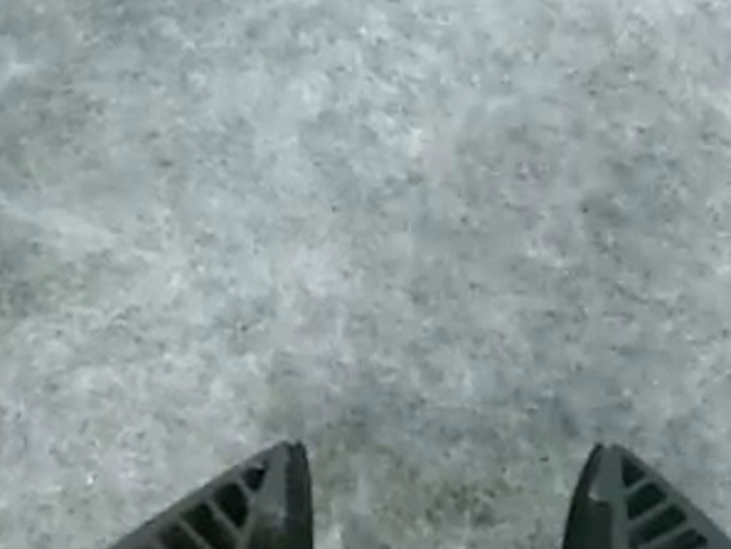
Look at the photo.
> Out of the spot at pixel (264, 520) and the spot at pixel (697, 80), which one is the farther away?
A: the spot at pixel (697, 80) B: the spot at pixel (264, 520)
A: the spot at pixel (697, 80)
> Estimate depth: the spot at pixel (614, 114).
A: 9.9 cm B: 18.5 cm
B: 18.5 cm
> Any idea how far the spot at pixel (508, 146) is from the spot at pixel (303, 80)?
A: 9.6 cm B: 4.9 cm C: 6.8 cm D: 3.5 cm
D: 3.5 cm
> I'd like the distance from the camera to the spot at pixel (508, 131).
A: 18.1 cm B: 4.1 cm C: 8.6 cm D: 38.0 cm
A: 18.1 cm
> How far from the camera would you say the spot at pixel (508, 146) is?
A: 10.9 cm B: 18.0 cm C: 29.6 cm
B: 18.0 cm
